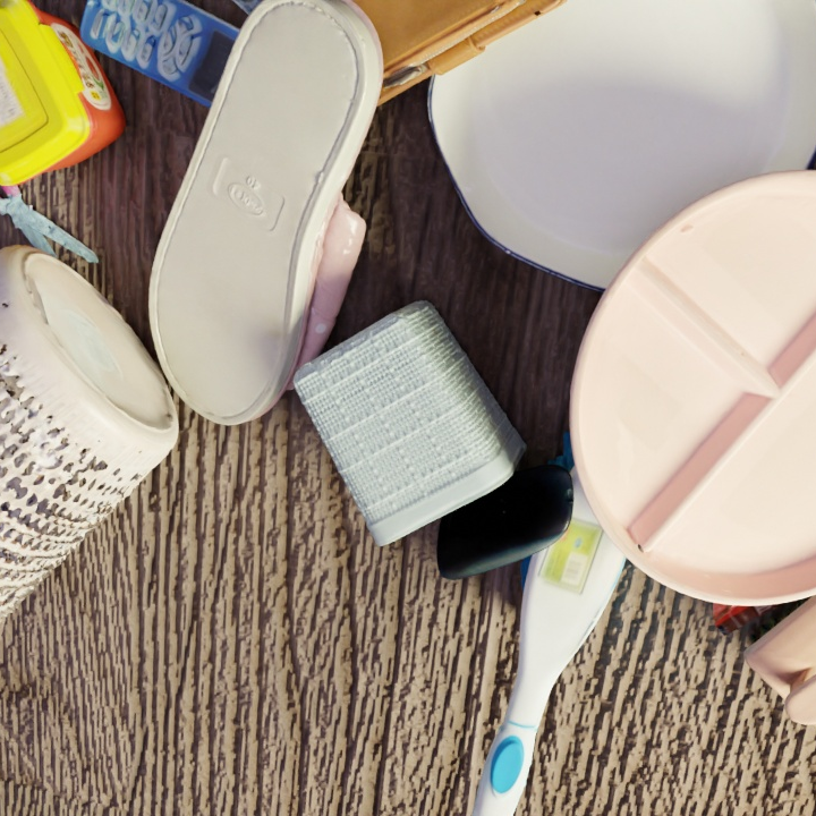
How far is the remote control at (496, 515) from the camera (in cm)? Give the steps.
Edges: (437, 559), (573, 488)
Physical size parallel to the image plane ≈ 8.9 cm
Size in pixels = √((573 − 437)² + (559 − 488)²) = 153 px
Focal length ≈ 1040 px
Depth = focal length × physical size ÷ size in pixels = 1040 × 8.9 ÷ 153 = 60.5 cm
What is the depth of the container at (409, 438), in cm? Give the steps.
Edges: (366, 328), (460, 507)
Physical size parallel to the image plane ≈ 11.9 cm
Size in pixels = √((460 − 366)² + (507 − 328)²) = 202 px
Depth = focal length × physical size ÷ size in pixels = 1040 × 11.9 ÷ 202 = 61.3 cm
